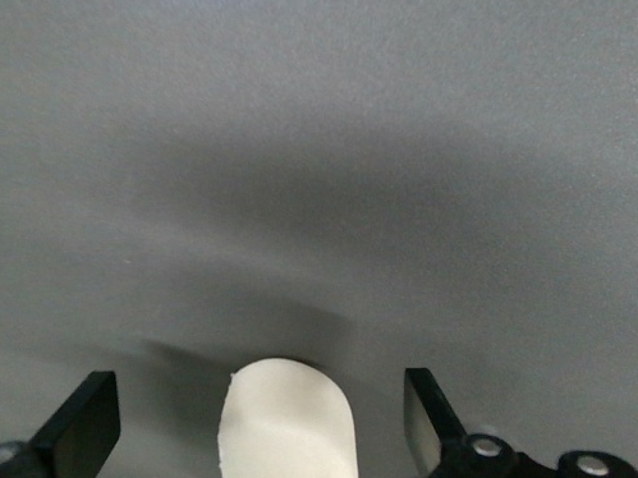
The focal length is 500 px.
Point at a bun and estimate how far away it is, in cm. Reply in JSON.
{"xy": [289, 439], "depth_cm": 14.3}
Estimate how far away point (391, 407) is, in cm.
17.8
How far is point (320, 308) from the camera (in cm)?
16.6
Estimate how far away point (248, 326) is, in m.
0.169
